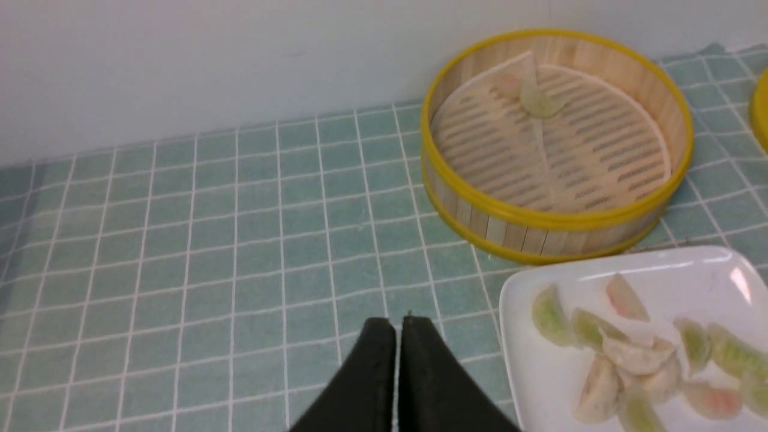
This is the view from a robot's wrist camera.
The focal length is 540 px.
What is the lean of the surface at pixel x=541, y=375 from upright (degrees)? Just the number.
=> 89
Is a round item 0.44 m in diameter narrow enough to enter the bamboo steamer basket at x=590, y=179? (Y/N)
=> N.
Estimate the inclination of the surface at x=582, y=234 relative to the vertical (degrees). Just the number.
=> 0
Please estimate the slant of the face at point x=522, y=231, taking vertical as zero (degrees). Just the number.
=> 0
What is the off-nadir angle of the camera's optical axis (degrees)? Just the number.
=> 36
